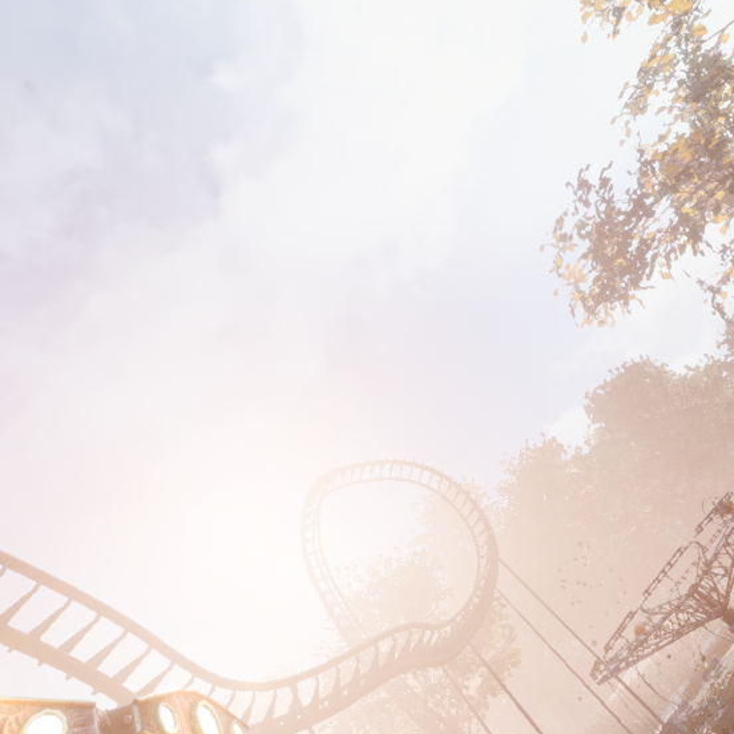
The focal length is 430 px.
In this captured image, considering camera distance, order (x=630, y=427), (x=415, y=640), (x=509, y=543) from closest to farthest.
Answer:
(x=415, y=640), (x=630, y=427), (x=509, y=543)

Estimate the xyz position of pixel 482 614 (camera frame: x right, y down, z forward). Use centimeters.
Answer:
(664, 1420, 2508)

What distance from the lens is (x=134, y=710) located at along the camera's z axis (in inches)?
124

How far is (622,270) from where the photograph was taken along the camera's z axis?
36655 millimetres

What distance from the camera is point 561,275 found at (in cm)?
3723

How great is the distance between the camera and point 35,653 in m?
11.1

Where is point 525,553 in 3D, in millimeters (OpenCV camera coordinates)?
(27886, 32502, 76049)

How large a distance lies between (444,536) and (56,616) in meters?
75.4

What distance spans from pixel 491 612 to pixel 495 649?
13.6 ft

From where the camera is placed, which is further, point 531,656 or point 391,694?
point 531,656

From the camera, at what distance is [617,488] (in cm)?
7540

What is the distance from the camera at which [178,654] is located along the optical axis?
43.4 feet

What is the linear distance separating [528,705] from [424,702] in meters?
48.6

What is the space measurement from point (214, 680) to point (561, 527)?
68416 millimetres

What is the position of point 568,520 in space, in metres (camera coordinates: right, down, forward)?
(33.06, 24.96, 71.04)

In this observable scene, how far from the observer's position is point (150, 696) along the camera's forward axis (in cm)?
336

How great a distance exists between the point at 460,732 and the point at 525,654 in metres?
44.8

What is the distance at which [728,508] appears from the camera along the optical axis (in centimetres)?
1425

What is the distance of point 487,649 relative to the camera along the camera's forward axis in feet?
119

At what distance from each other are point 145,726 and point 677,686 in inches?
2309

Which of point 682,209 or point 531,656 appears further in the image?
point 531,656

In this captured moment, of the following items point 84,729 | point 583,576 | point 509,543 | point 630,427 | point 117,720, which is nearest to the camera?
point 84,729

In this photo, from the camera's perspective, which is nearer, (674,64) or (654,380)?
(674,64)
